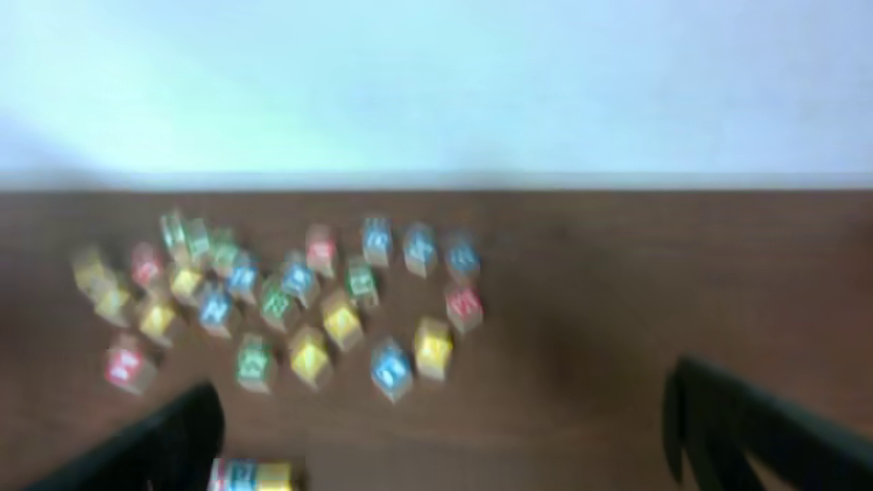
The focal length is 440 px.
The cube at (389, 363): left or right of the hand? left
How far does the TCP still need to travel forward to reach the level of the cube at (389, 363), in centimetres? about 28.3cm
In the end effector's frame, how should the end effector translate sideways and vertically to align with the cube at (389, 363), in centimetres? left 4.5cm / down 22.3cm
